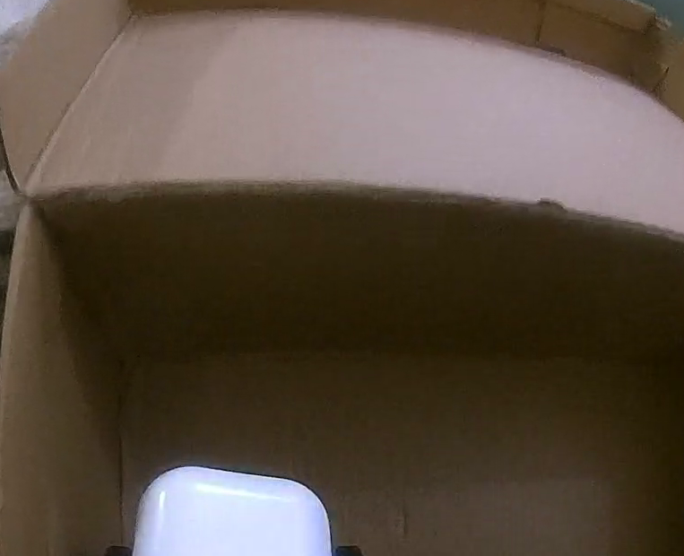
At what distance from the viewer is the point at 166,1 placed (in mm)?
236

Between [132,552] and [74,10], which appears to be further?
[74,10]

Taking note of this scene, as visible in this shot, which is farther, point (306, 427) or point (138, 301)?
point (306, 427)

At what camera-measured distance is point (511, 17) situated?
10.54 inches

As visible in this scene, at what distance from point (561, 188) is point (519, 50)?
0.142 metres

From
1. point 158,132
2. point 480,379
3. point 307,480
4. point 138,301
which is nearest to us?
point 158,132

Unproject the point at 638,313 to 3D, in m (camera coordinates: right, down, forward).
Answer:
(0.114, 0.007, 0.190)

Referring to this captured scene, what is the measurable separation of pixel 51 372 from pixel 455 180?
108mm

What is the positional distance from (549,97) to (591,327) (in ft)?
0.299

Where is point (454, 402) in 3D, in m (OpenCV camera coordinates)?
(0.046, 0.048, 0.217)

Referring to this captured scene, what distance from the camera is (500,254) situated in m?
0.150

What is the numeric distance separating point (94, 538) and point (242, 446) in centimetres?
7.0

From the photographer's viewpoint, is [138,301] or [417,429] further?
[417,429]

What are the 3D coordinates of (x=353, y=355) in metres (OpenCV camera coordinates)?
(0.005, 0.030, 0.217)

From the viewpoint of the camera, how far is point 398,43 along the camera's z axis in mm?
218

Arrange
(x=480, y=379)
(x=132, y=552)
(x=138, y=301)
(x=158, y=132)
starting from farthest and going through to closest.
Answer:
(x=480, y=379) → (x=138, y=301) → (x=158, y=132) → (x=132, y=552)

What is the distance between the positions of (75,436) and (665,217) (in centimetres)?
18.5

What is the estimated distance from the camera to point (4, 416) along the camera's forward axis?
8.8cm

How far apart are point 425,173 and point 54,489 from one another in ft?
0.383

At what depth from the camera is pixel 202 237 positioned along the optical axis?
132mm

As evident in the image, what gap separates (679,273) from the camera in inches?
6.30

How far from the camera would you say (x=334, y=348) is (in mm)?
212

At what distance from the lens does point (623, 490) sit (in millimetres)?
215
